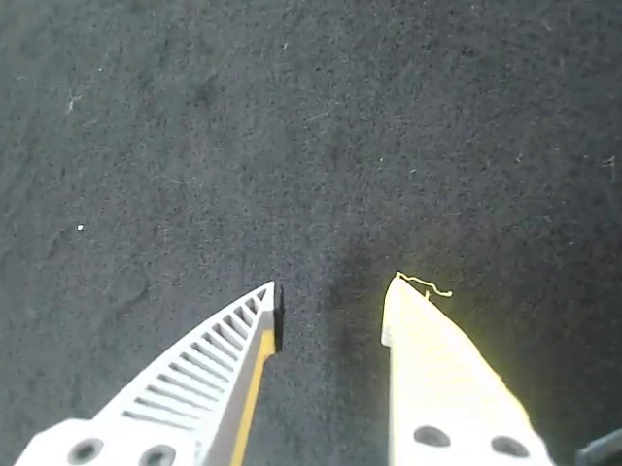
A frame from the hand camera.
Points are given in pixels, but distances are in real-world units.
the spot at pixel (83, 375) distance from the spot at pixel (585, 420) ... 16.3 centimeters
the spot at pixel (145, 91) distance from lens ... 17.1 centimeters
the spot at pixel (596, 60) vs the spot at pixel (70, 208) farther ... The spot at pixel (70, 208)
